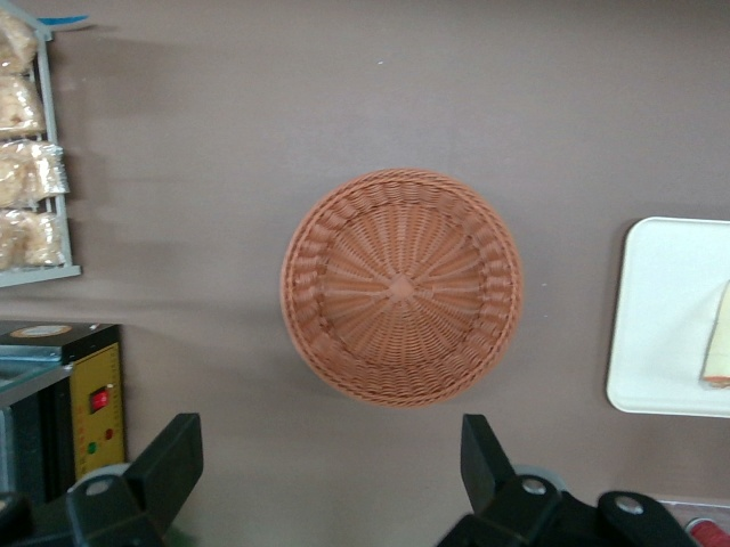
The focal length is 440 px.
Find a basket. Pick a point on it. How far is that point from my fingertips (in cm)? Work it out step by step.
Where the fingertips would meet: at (335, 421), depth ≈ 16.3 cm
Basket: at (402, 272), depth ≈ 58.1 cm
Forward = object depth - fingertip depth = 58.1 - 16.3 = 41.8 cm
Right of the fingertips ≈ 5.7 cm
Down from the fingertips ≈ -6.1 cm
Distance = sqrt(forward^2 + right^2 + down^2) = sqrt(41.8^2 + 5.7^2 + (-6.1)^2) = 42.6 cm
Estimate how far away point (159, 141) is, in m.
0.574
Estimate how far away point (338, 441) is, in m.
0.623
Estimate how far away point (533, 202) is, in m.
0.576
